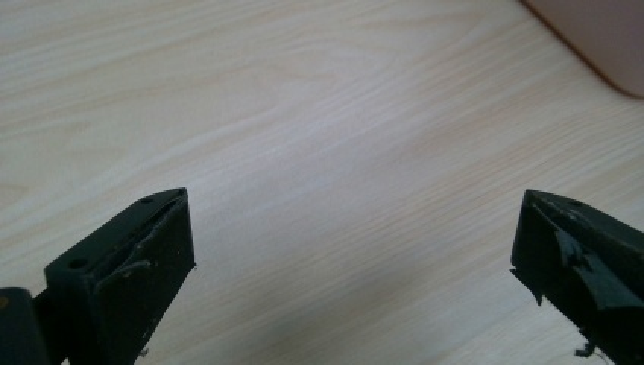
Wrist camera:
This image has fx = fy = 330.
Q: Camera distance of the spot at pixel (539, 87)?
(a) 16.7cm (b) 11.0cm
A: (a) 16.7cm
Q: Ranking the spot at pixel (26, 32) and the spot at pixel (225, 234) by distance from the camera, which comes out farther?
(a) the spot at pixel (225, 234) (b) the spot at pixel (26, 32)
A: (b) the spot at pixel (26, 32)
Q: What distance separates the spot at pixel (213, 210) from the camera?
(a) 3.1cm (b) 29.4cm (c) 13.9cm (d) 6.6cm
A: (c) 13.9cm
